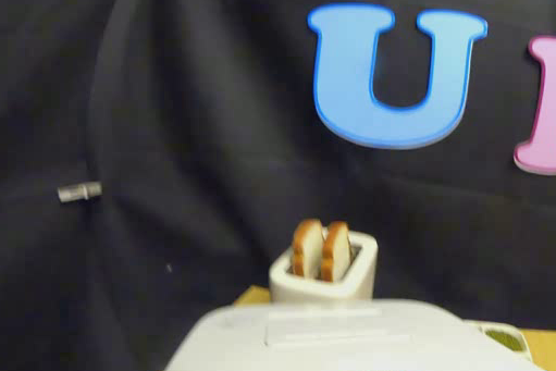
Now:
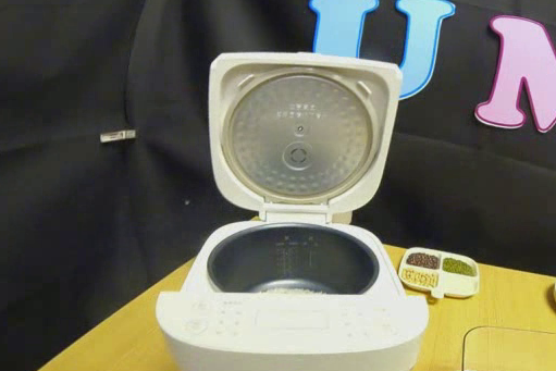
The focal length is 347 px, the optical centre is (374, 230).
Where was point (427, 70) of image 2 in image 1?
[458, 102]
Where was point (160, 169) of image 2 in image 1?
[134, 232]
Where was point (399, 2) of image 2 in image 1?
[421, 19]
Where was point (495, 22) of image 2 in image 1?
[534, 44]
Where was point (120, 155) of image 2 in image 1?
[84, 217]
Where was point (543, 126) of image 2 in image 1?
out of view
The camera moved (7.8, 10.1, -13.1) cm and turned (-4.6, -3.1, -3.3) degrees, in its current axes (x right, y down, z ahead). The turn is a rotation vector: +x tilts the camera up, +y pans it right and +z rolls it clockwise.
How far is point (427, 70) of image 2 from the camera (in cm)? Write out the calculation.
Same point in image 1: (458, 102)
Lens distortion: too large to triangulate
Depth ≈ 65.8 cm
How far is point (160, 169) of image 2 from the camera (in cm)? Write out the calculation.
Same point in image 1: (134, 232)
Lens distortion: too large to triangulate
Depth ≈ 77.9 cm
